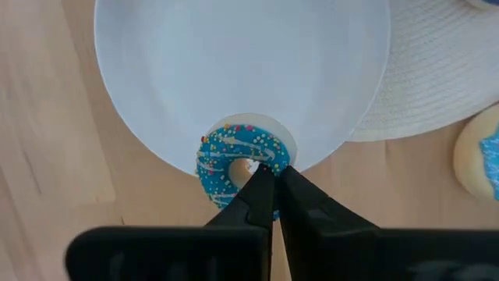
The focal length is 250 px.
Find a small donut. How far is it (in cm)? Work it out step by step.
Pixel: (248, 136)
Endpoints: (198, 178), (283, 127)
Size in the image = sqrt((283 - 198)**2 + (178 - 127)**2) = 99 px
Actual size ~ 4.2 cm
Distance = focal length * actual size / size in the image = 250 * 4.2 / 99 = 10.6 cm
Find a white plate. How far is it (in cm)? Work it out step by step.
Pixel: (205, 59)
Endpoints: (106, 87), (377, 87)
Size in the image = 377 - 106 = 271 px
Actual size ~ 19.2 cm
Distance = focal length * actual size / size in the image = 250 * 19.2 / 271 = 17.7 cm
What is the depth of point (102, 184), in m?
0.218
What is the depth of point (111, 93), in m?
0.178
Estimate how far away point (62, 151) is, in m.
0.212
